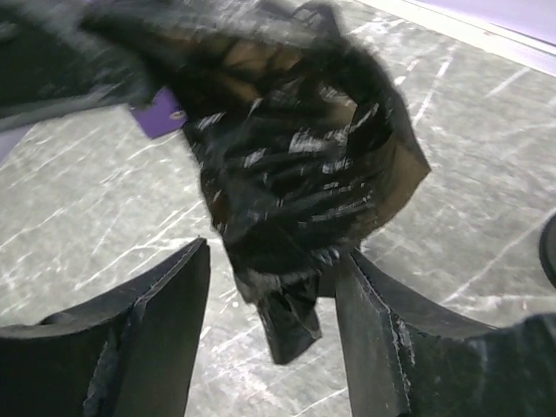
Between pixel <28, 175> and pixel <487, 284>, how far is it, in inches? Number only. 27.6
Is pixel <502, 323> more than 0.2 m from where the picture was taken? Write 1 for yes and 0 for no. 1
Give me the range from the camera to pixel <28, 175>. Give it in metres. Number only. 0.664
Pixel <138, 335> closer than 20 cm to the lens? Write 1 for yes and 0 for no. 1
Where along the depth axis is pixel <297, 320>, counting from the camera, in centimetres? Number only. 15.3
